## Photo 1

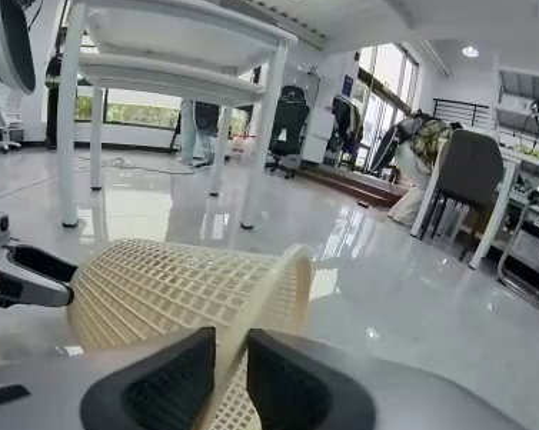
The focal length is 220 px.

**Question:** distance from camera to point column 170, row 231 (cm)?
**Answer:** 72.6 cm.

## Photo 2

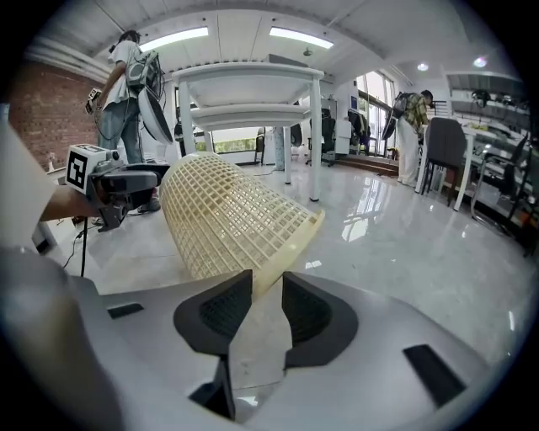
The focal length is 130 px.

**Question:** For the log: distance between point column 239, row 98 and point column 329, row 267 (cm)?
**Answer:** 118.2 cm.

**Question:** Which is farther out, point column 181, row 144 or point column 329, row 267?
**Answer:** Point column 181, row 144.

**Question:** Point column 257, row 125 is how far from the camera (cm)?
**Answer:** 84.9 cm.

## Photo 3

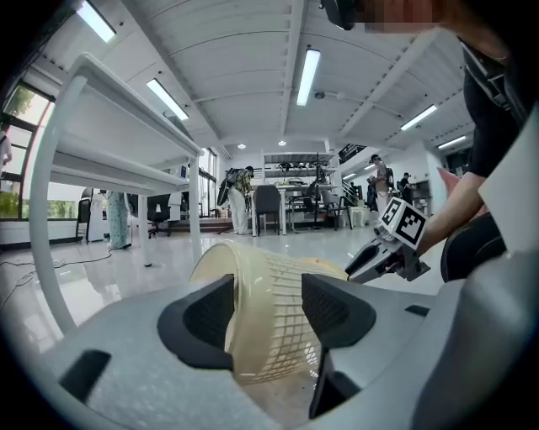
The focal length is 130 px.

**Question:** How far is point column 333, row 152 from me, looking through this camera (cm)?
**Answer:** 295.1 cm.

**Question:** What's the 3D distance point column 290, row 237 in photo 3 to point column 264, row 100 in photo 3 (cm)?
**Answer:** 298.8 cm.

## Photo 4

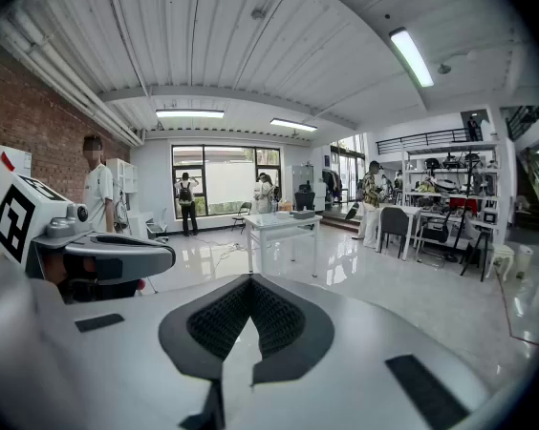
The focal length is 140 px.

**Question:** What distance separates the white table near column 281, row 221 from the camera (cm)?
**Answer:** 151.6 cm.

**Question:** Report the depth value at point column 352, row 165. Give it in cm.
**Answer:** 540.7 cm.

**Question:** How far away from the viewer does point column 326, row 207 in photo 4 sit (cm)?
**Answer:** 573.0 cm.

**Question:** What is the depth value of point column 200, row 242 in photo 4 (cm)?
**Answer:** 305.0 cm.

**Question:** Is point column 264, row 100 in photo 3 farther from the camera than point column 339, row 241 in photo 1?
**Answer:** Yes.

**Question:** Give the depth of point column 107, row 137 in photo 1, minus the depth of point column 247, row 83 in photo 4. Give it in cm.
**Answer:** 94.8 cm.

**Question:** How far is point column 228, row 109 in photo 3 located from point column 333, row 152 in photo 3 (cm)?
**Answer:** 284.9 cm.

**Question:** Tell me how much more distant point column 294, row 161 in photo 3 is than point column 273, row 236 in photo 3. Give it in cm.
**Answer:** 134.5 cm.

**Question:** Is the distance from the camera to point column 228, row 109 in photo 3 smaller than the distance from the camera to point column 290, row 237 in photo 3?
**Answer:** No.

